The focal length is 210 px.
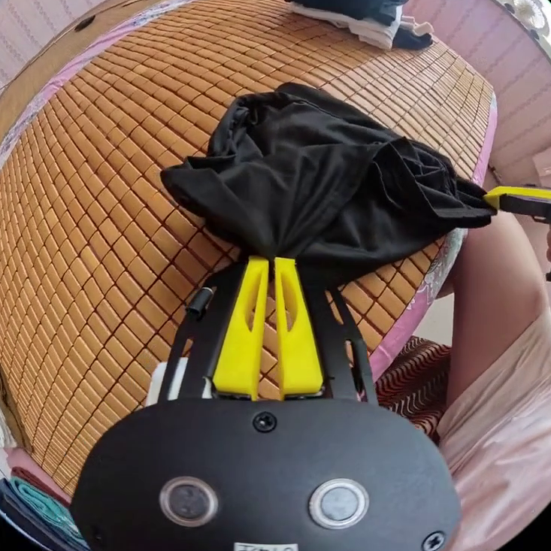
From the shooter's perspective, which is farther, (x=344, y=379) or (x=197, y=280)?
(x=197, y=280)

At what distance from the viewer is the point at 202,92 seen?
23.4cm

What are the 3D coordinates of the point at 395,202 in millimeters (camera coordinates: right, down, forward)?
(151, -89, 230)

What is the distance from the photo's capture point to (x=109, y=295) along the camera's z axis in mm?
221

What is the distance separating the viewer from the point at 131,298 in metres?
0.223

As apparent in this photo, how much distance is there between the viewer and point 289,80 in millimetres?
241

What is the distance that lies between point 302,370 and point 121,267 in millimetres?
260

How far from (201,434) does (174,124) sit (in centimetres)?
34.0

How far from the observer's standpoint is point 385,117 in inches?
9.77

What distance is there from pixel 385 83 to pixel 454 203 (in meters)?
0.255

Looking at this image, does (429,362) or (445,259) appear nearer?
(445,259)

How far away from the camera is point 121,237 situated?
8.93 inches

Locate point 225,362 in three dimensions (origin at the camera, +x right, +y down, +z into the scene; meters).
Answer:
(-0.017, 0.030, 0.069)

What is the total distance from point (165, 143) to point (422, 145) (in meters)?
0.387

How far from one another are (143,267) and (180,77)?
320 mm

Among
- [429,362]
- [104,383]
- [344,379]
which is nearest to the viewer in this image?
[344,379]

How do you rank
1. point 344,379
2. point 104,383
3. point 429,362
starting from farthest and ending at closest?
point 429,362
point 104,383
point 344,379

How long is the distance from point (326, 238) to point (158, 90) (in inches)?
14.30

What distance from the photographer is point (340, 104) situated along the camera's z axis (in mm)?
236

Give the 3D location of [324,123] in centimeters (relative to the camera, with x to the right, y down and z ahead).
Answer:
(6.5, -19.6, 22.6)

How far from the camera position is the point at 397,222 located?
0.773 ft

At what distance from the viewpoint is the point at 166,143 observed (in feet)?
0.760
